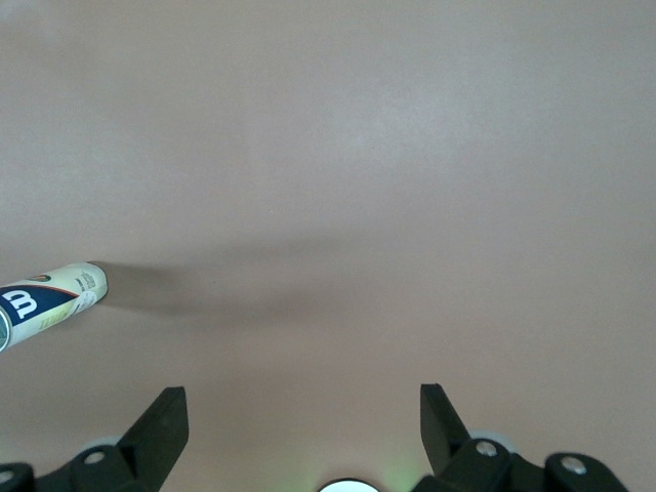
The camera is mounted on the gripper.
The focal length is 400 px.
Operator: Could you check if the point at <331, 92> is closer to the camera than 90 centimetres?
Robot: Yes
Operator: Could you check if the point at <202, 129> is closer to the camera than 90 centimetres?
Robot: Yes
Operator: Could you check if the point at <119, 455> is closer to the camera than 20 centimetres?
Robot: Yes
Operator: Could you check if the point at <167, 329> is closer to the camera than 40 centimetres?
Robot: No
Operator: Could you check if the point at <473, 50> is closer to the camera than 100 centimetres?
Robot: Yes
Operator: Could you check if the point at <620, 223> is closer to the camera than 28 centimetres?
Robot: No
